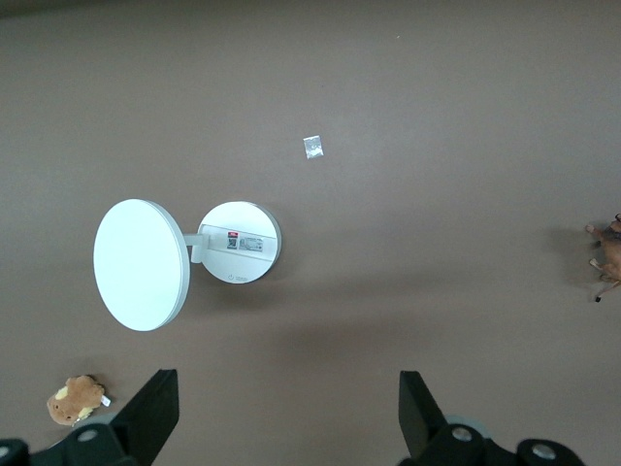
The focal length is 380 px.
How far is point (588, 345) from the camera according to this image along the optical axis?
1.792ft

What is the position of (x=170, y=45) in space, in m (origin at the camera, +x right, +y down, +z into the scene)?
(-0.210, -0.282, 0.548)

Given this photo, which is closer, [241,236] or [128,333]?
[241,236]

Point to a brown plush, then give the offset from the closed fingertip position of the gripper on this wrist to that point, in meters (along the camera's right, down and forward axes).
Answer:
[75,400], offset (-0.359, 0.191, 0.413)

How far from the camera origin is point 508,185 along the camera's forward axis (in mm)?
533

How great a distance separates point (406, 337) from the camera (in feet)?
1.851

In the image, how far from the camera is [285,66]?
0.539 meters

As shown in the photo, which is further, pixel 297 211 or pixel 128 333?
pixel 128 333

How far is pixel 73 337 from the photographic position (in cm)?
60.2

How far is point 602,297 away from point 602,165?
18.9cm

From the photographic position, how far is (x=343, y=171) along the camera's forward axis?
548 millimetres

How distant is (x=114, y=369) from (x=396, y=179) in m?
0.536

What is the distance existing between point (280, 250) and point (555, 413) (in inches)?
18.83

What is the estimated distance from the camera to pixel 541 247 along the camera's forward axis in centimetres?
53.8

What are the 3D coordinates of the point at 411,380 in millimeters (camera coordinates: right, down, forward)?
(36, 53, 138)

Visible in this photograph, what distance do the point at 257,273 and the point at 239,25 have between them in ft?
1.172

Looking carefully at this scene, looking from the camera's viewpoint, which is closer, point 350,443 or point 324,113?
point 324,113

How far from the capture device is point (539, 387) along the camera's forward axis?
1.827ft
